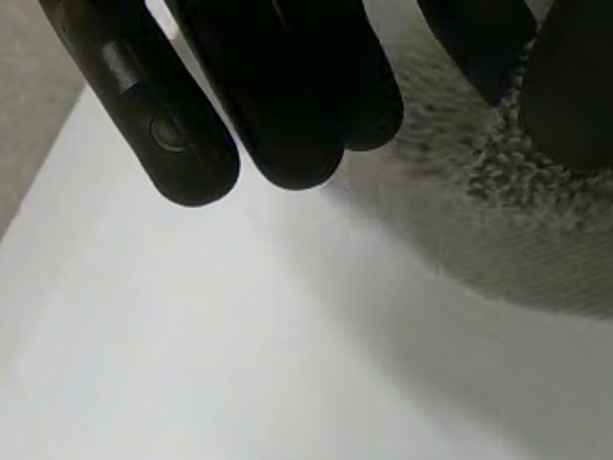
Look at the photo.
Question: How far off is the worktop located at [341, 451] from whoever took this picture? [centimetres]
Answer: about 20.6 centimetres

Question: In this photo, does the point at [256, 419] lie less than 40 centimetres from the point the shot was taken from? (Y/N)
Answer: Y

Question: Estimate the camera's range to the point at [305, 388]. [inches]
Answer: about 9.0 inches

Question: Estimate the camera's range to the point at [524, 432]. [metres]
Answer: about 0.159 metres

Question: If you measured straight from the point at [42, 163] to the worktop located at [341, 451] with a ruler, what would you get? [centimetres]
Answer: about 45.3 centimetres

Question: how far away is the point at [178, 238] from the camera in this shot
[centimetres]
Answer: about 33.9 centimetres

